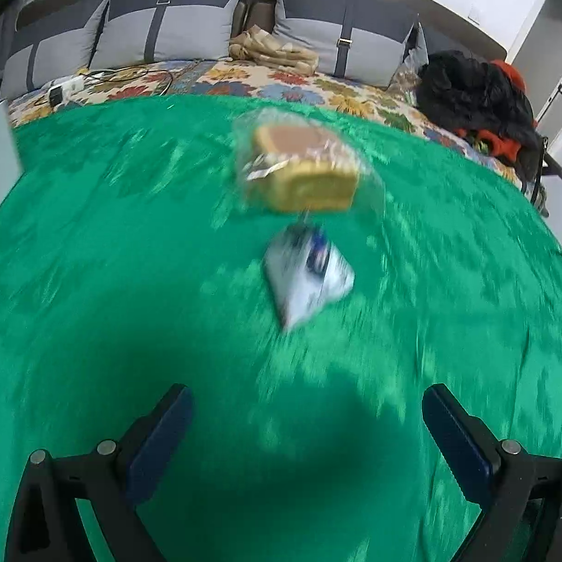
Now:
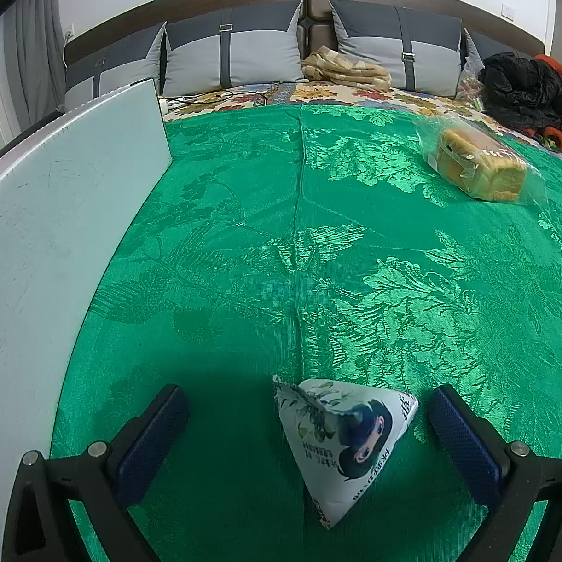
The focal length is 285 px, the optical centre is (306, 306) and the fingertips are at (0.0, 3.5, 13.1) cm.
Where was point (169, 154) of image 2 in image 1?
[20, 167]
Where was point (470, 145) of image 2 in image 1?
[271, 146]
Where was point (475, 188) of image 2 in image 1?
[267, 199]
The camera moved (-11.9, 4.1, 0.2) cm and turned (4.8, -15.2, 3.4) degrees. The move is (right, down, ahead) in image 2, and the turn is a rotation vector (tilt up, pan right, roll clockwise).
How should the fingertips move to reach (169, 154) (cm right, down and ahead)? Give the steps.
In image 1: (20, 167)
Lens distortion: too large to triangulate
Depth ≈ 23.7 cm
Right of the camera ≈ -14.0 cm
Down from the camera ≈ -15.5 cm
From the fingertips = (right, down, depth) - fingertips = (-14.0, -15.5, 23.7) - (0.0, 3.5, 13.1) = (-14.0, -19.0, 10.6) cm
Between the fingers? no
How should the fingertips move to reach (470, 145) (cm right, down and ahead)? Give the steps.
In image 1: (271, 146)
Lens distortion: too large to triangulate
Depth ≈ 17.6 cm
Right of the camera ≈ 13.3 cm
Down from the camera ≈ -13.1 cm
From the fingertips = (right, down, depth) - fingertips = (13.3, -13.1, 17.6) - (0.0, 3.5, 13.1) = (13.3, -16.6, 4.5) cm
Between the fingers? no
